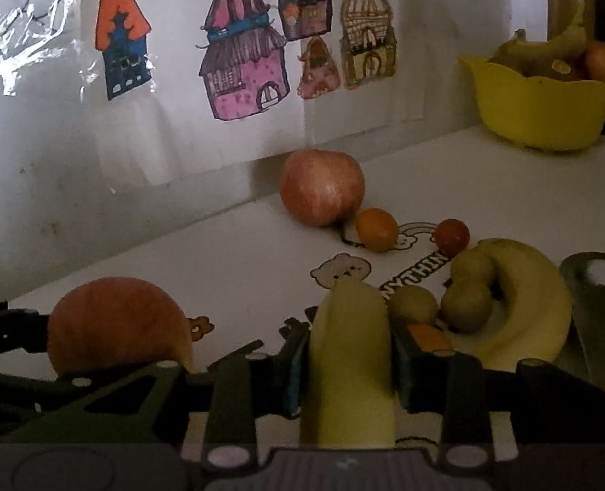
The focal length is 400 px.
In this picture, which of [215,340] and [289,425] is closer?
[289,425]

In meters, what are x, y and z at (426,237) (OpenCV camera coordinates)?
(0.090, -0.006, 0.287)

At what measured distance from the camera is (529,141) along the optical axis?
1.342ft

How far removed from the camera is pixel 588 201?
12.11 inches

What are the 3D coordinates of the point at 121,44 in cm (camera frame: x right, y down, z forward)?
(-13.6, -14.5, 25.1)

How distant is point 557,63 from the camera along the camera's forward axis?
342 mm

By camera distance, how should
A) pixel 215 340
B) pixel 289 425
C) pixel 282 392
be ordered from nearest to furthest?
pixel 282 392 < pixel 289 425 < pixel 215 340

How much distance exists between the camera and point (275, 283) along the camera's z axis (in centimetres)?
25.6

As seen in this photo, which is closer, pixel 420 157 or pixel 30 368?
pixel 30 368

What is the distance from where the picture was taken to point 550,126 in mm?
378

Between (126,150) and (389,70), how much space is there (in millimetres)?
280

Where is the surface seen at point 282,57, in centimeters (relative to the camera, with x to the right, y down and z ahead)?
(-2.0, -16.1, 32.4)

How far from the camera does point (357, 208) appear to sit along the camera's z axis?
302mm

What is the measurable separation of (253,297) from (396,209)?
0.148 m

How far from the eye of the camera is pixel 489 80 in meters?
0.402

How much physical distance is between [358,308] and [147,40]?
0.825 ft

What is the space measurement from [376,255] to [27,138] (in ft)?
0.876

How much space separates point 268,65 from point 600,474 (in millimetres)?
345

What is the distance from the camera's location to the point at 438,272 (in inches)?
9.82

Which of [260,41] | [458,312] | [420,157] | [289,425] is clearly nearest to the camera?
[289,425]

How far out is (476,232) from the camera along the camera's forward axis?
0.286m

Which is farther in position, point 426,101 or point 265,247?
point 426,101

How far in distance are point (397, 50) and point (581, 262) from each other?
0.299 meters
